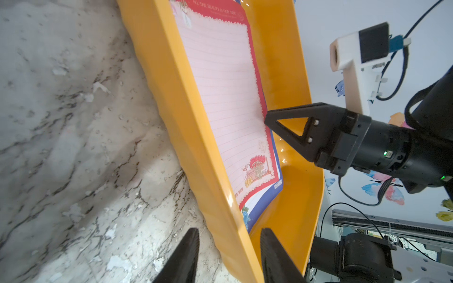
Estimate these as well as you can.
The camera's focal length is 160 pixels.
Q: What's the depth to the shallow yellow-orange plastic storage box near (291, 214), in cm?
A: Around 24.6 centimeters.
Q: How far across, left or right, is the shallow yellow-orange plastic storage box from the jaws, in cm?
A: 9.8 centimeters right.
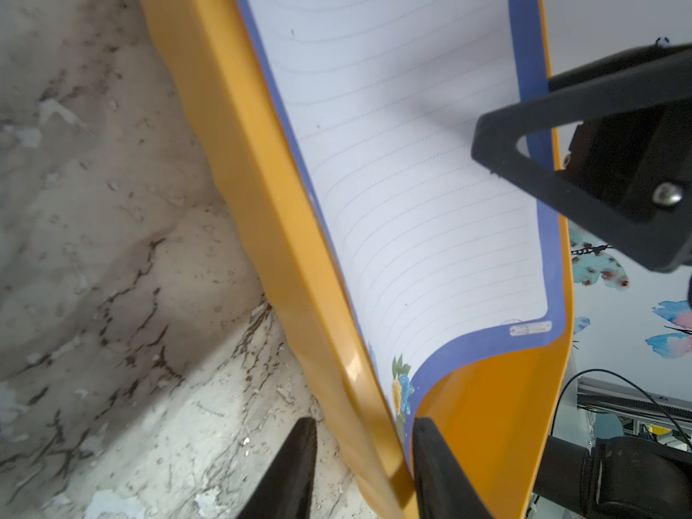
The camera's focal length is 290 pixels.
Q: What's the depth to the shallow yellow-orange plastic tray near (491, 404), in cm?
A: Around 21.8 centimeters.
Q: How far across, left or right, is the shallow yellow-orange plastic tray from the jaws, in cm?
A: 9.8 centimeters right.
